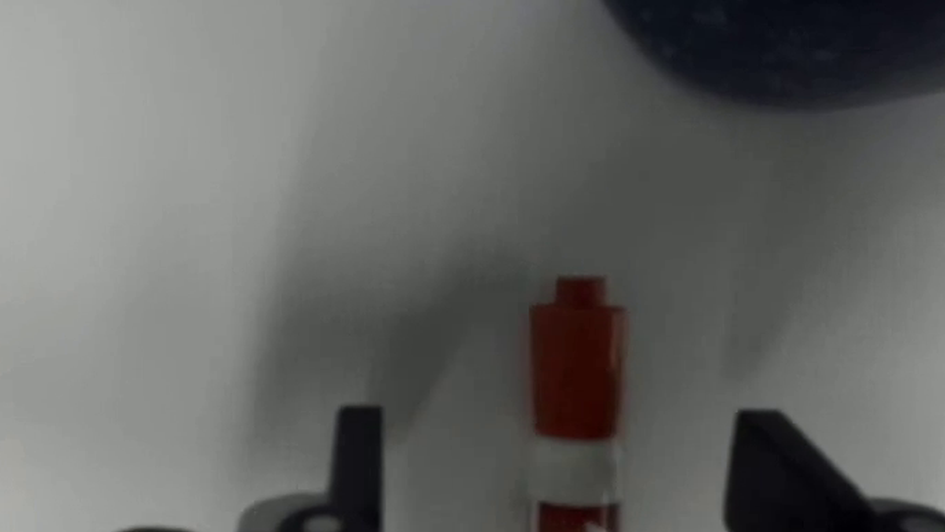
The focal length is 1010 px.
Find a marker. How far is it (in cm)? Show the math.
Position in the image: (574, 323)
Edges: (530, 481), (619, 483)
Apparent span = √((619 - 530)² + (483 - 481)²) = 89 px
Physical span ≈ 1.5 cm
Distance from the camera = focal length × physical span / apparent span = 1010 × 1.5 / 89 = 17.0 cm
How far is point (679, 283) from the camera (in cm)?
18.9
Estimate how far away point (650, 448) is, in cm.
19.1
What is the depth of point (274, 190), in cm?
17.1
